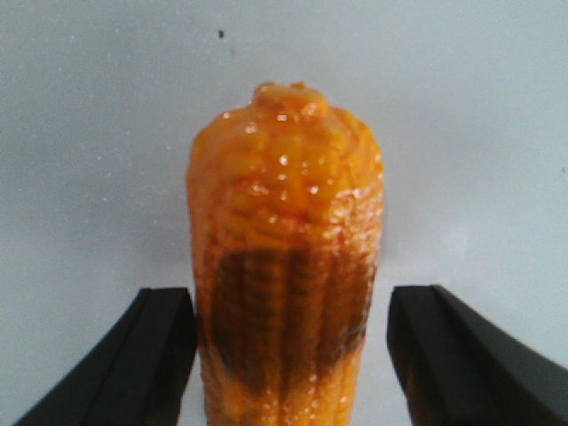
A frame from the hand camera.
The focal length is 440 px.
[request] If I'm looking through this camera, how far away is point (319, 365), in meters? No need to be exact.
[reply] Point (319, 365) sits about 0.10 meters away.
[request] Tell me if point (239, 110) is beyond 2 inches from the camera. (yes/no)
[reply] Yes.
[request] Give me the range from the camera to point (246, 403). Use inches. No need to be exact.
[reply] About 4 inches.
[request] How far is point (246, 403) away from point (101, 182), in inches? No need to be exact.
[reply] About 3 inches, straight-line.
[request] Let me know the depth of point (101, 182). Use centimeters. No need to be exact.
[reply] That's 13 centimeters.
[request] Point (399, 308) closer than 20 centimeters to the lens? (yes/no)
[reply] Yes.
